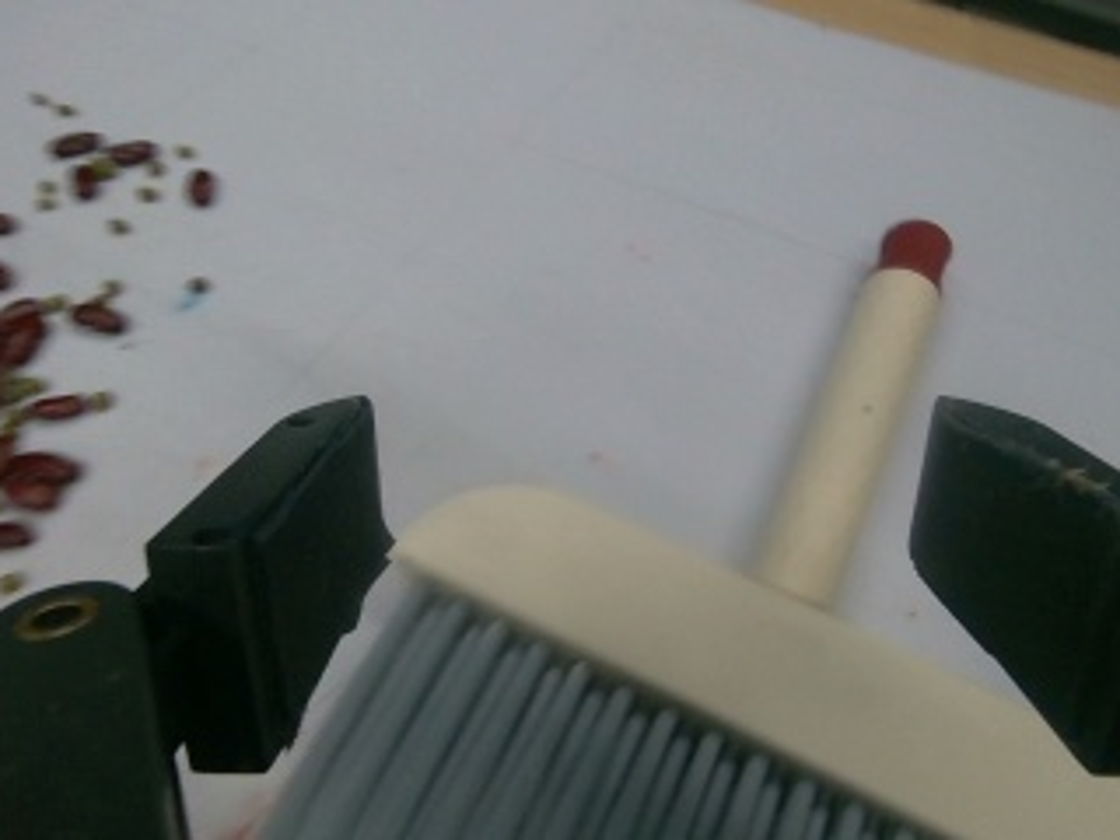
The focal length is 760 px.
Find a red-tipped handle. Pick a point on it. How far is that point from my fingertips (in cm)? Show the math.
Where the fingertips would meet: at (647, 464), depth ≈ 11.2 cm
Red-tipped handle: at (859, 411), depth ≈ 21.4 cm
Ahead = object depth − fingertip depth = 21.4 − 11.2 = 10.2 cm
Right of the fingertips ≈ 6.8 cm
Down from the fingertips ≈ -0.9 cm
Straight-line distance = √(ahead² + right² + down²) = √(10.2² + 6.8² + (-0.9)²) = 12.3 cm
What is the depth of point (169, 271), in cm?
23.0
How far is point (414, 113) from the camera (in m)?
0.286
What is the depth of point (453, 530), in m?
0.163
